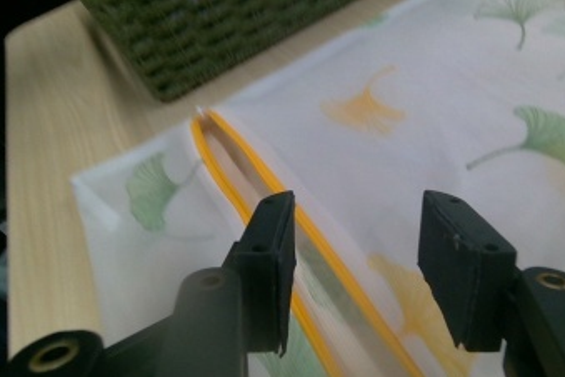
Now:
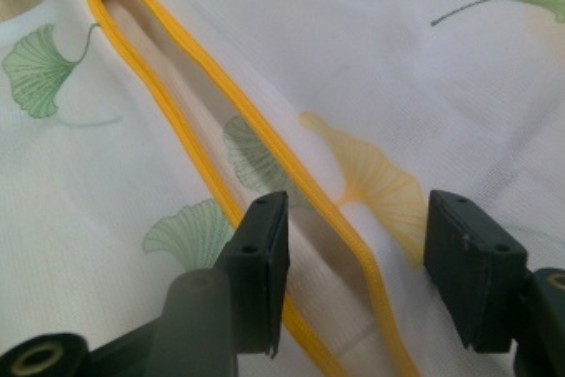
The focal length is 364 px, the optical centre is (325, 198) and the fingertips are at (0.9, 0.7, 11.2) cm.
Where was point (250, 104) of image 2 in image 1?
[316, 229]
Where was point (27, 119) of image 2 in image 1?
[141, 231]
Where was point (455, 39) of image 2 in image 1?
[488, 182]
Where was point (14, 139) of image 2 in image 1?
[131, 247]
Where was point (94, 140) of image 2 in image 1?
[192, 252]
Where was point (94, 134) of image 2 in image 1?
[193, 247]
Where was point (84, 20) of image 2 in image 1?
[190, 154]
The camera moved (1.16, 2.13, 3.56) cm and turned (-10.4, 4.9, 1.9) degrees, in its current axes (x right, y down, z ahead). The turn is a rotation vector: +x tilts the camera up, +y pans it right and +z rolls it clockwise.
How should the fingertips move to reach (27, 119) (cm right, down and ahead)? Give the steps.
Same point in image 1: (141, 231)
Lens distortion: small
Corrected for the turn = (141, 231) rotated by (10.4, -4.9, -1.9) degrees = (100, 172)
Shift in x = 100 - 27 = 73 px
Pixels from centre = 100 - 325 = -225 px
Depth = (focal length × move right - pixels from centre × move ahead) / shift = (364 × 1.16 - (-225) × 3.56) / 73 = (422.24 - (-801)) / 73 = 1223.24 / 73 = 16.8 cm
Right of the camera ≈ -14.0 cm
Down from the camera ≈ -3.7 cm
Offset = (right, down, depth) - fingertips = (-14.0, -3.7, 16.8) - (0.9, 0.7, 11.2) = (-14.9, -4.4, 5.6) cm
Is that point where the fingertips would close? no
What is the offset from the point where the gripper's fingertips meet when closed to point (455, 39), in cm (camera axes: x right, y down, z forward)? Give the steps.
Same point in image 1: (488, 182)
Lens distortion: small
Corrected for the turn = (488, 182) rotated by (10.4, -4.9, -1.9) degrees = (454, 111)
Shift in y = 111 - 39 = 72 px
Pixels from centre = 111 - 198 = -87 px
Depth = (focal length × move down - pixels from centre × move ahead) / shift = (364 × 2.13 - (-87) × 3.56) / 72 = (775.32 - (-309.72)) / 72 = 1085.04 / 72 = 15.1 cm
Right of the camera = (x - centre x) × depth / focal length = (455 - 325) × 15.1 / 364 = 5.4 cm
Down from the camera = (y - centre y) × depth / focal length = (39 - 198) × 15.1 / 364 = -6.6 cm
Offset = (right, down, depth) - fingertips = (5.4, -6.6, 15.1) - (0.9, 0.7, 11.2) = (4.5, -7.3, 3.9) cm
Is that point where the fingertips would close? no
